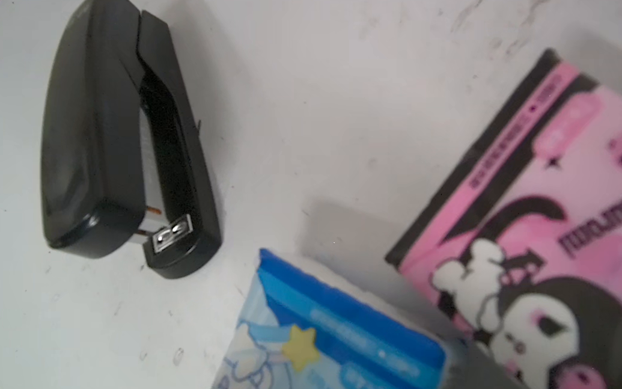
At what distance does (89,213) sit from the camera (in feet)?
0.355

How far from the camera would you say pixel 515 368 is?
7.0 cm

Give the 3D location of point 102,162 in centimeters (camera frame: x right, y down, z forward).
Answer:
(-5.7, -0.8, 11.0)

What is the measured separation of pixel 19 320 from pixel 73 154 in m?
0.114

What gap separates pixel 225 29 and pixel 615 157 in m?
0.134

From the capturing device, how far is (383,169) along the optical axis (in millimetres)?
116

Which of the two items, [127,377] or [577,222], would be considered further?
[127,377]

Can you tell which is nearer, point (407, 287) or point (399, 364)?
point (399, 364)

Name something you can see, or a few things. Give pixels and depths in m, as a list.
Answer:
- black stapler (121, 134): 0.117 m
- light blue pocket tissue pack (333, 365): 0.081 m

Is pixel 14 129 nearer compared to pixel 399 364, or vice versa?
pixel 399 364

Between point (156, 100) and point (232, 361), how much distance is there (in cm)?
9.3

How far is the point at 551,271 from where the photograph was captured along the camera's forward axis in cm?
6.9

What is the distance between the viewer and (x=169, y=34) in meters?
0.168

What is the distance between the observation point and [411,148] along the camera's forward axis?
11.3cm

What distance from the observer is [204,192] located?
0.138 metres

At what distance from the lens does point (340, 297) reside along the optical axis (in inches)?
3.34

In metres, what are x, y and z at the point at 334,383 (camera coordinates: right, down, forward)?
(0.005, 0.035, 0.080)

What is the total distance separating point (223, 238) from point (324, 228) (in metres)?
0.038
